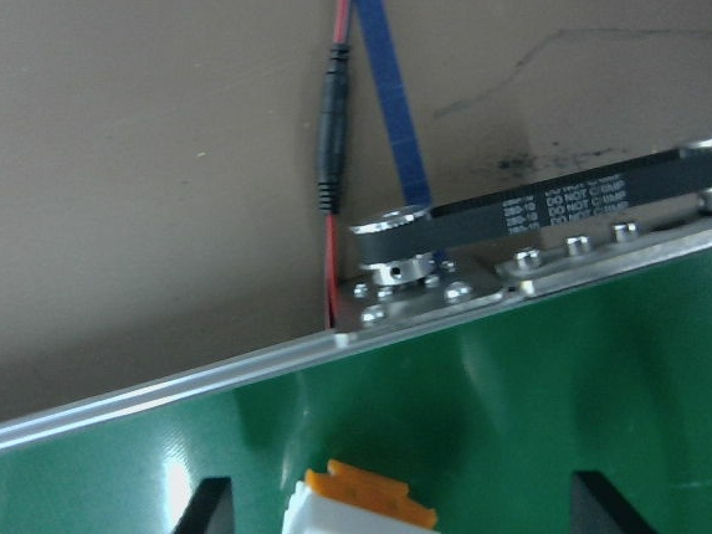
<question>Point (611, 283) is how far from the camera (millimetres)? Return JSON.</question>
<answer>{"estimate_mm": 155}</answer>
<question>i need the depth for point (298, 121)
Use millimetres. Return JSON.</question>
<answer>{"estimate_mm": 212}</answer>
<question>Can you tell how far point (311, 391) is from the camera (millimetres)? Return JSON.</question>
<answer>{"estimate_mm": 158}</answer>
